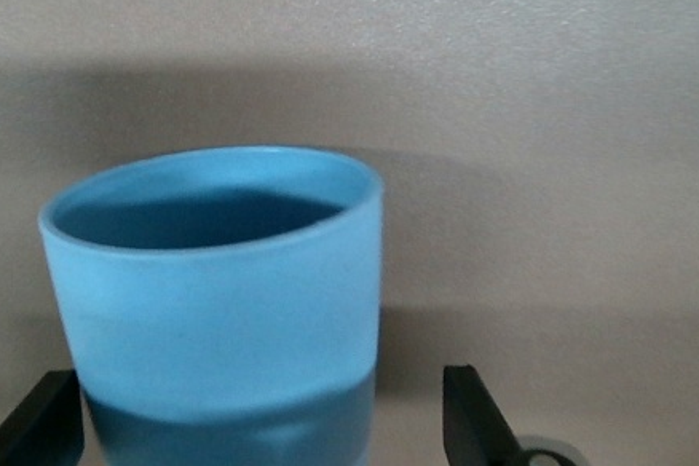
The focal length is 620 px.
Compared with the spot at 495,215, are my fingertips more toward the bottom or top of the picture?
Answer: bottom
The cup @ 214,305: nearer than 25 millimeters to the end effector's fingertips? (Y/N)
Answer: N
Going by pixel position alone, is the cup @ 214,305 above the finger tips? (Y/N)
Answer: Y
